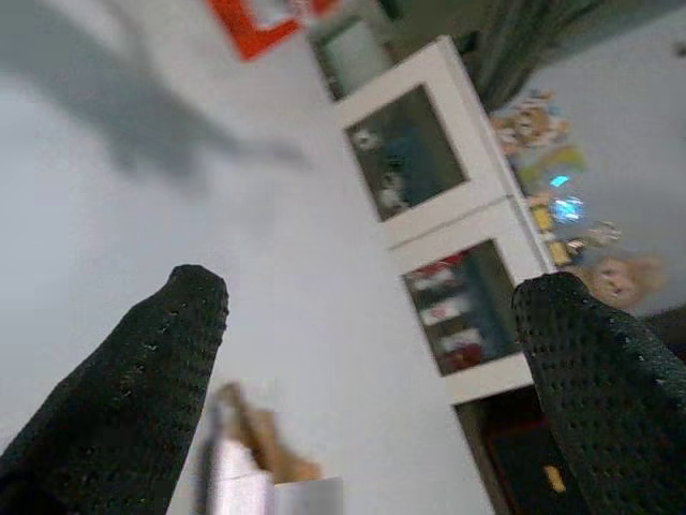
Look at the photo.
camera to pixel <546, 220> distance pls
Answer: roughly 1045 mm
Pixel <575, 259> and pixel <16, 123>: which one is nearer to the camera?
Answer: pixel <16, 123>
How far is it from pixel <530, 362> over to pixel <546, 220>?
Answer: roughly 1060 mm
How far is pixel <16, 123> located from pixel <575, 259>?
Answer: roughly 1085 mm
